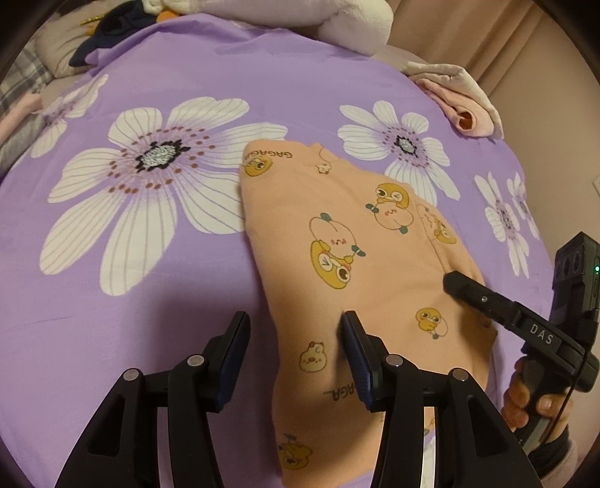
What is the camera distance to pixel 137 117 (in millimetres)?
183

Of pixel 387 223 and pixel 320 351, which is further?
pixel 387 223

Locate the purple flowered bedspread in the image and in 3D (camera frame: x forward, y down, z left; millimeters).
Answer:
(149, 282), at (122, 15, 93)

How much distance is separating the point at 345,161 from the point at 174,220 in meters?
0.143

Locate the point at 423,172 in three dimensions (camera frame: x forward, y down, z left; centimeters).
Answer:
(28.2, -12.2, -17.9)

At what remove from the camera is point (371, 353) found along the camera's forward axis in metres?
0.082

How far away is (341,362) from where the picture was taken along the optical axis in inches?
3.93

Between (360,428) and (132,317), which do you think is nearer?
(360,428)

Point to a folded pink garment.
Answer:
(465, 109)

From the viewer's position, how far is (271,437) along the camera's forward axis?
0.103 meters

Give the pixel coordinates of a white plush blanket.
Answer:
(337,18)

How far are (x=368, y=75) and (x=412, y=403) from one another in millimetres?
497

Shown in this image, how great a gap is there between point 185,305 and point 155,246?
47 millimetres

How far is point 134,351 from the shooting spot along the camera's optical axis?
0.101 m

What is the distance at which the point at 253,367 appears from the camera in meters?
0.120

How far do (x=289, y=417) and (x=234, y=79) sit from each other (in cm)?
38.7

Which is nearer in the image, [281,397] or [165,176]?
[281,397]

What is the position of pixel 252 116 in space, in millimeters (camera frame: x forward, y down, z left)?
(226, -161, 53)

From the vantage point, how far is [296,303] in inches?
4.22

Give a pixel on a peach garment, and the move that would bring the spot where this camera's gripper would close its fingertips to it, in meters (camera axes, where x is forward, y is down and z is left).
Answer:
(337,262), offset (-0.003, -0.032, -0.022)

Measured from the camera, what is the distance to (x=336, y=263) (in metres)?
0.127
